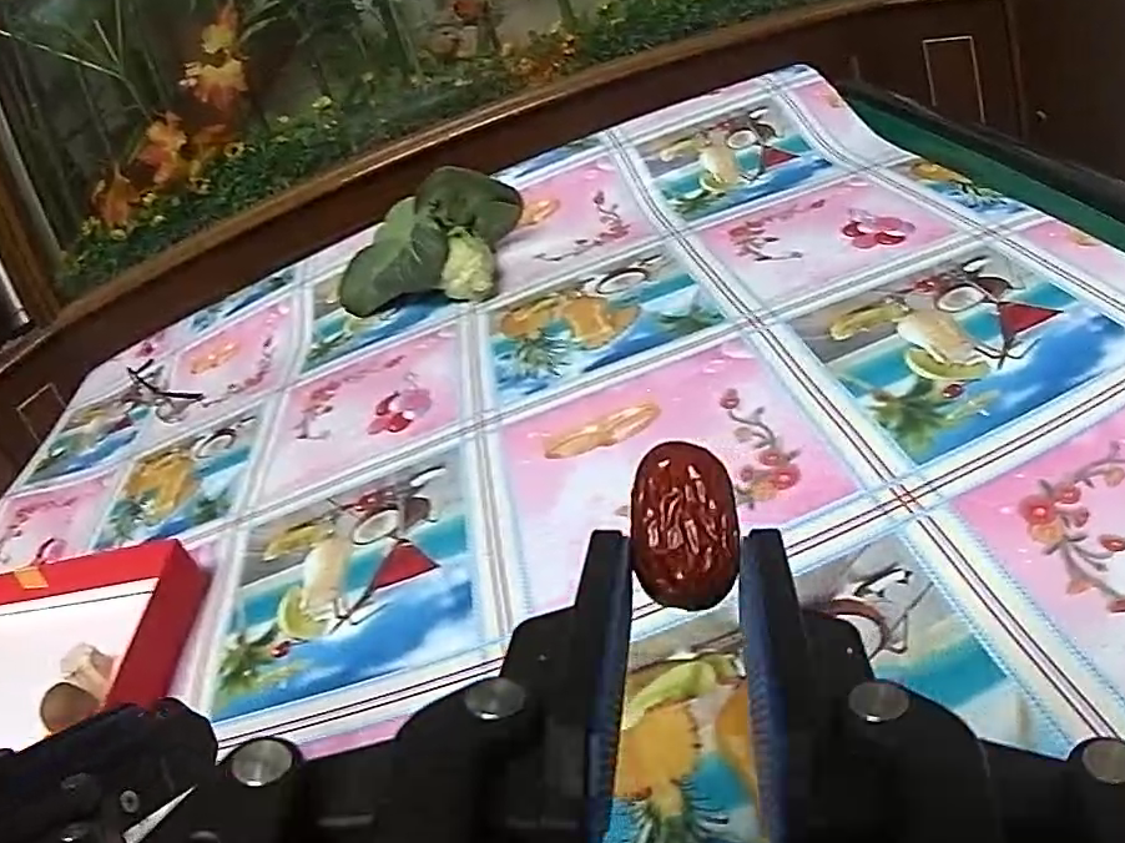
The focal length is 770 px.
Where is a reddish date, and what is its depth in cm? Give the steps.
Location: (684, 499)
Endpoints: (684, 443), (684, 609)
Size in the image = 609 - 443 = 166 px
True size: about 2.7 cm
Distance = focal length * true size / size in the image = 770 * 2.7 / 166 = 12.5 cm
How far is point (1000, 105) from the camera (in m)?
1.306
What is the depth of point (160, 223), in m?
1.165
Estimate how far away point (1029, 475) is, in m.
0.236
